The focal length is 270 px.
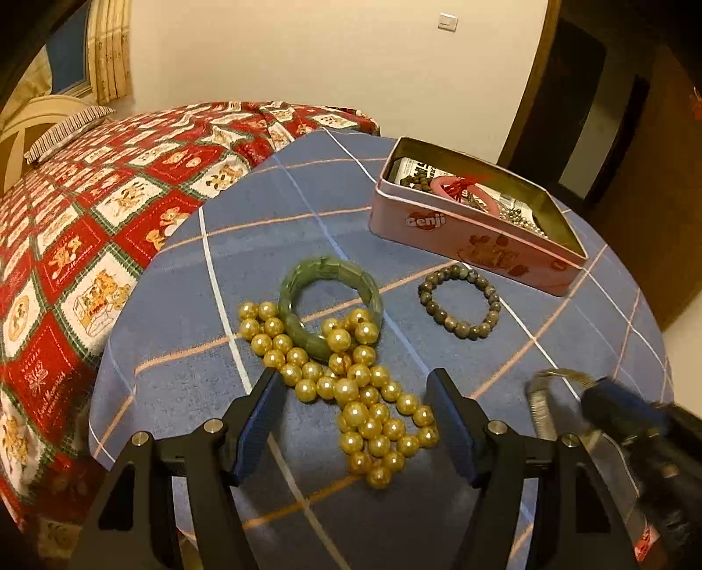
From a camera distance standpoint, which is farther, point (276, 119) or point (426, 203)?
point (276, 119)

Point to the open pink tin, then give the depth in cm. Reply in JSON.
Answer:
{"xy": [474, 246], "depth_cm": 19.4}

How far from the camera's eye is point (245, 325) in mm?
130

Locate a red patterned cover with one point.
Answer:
[110, 211]

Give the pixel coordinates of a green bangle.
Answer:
(329,303)

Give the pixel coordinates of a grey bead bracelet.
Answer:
(459,301)

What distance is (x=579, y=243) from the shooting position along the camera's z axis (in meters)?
0.18

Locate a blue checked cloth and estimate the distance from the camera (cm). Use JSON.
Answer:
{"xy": [263, 246], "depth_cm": 18.0}

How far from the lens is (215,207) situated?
0.20 meters

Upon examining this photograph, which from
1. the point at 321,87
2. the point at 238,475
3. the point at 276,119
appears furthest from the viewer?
the point at 321,87

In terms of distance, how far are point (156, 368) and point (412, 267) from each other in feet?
0.59

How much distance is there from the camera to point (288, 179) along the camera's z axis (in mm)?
240

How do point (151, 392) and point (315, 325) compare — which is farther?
point (315, 325)

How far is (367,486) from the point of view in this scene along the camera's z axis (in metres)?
0.10

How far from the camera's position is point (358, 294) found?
171mm

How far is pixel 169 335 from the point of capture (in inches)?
4.89

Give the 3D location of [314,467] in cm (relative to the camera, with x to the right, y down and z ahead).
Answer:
(-1.7, 7.1, 10.0)

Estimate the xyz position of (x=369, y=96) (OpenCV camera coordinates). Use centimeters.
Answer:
(8.1, -107.3, 110.5)

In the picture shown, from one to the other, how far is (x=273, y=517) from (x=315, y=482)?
0.082 ft

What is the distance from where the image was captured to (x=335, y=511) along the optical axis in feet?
0.29

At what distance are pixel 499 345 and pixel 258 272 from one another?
16.5cm

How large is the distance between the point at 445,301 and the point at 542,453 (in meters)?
0.13
